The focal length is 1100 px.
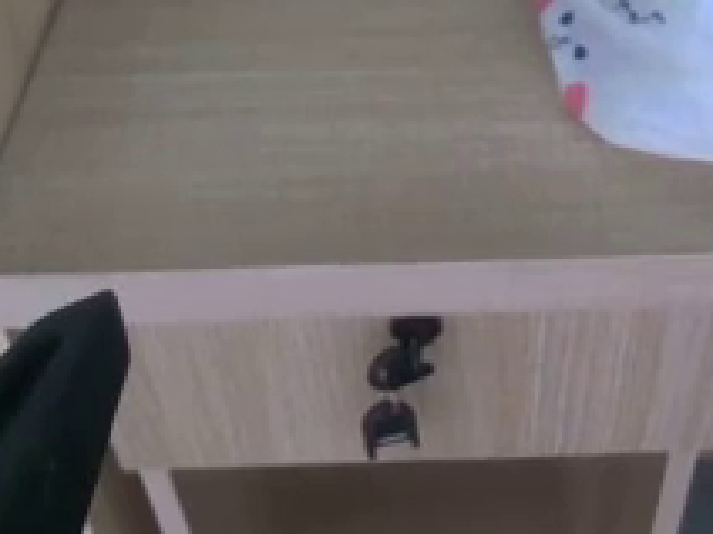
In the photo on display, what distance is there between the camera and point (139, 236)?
1.454ft

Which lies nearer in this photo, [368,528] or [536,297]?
[536,297]

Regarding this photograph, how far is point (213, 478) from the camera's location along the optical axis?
666mm

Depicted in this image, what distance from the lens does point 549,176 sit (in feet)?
1.495

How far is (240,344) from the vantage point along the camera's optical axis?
0.470 m

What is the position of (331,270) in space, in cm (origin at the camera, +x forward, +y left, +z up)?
(42.6, 0.9, -0.3)

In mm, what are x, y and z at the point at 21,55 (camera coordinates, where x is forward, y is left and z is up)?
(517, 148, 93)

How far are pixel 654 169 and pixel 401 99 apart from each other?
0.382 feet

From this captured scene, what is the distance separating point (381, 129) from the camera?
483 mm

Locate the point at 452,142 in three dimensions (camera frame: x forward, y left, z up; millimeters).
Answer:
(473, -42, 51)

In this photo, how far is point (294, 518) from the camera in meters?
0.985

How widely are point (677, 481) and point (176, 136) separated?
0.309 m

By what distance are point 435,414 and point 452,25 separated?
187 millimetres

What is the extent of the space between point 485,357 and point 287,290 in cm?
9.9

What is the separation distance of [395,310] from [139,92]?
6.51 inches

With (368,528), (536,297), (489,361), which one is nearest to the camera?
(536,297)

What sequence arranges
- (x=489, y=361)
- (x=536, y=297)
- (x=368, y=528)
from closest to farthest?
(x=536, y=297) < (x=489, y=361) < (x=368, y=528)

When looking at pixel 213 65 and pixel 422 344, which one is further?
pixel 213 65

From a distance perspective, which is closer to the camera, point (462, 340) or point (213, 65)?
point (462, 340)

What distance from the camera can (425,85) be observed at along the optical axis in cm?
50.3

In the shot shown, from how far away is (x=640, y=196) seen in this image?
44.4 cm

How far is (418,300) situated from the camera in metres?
0.431

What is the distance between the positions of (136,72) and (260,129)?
7.4 cm
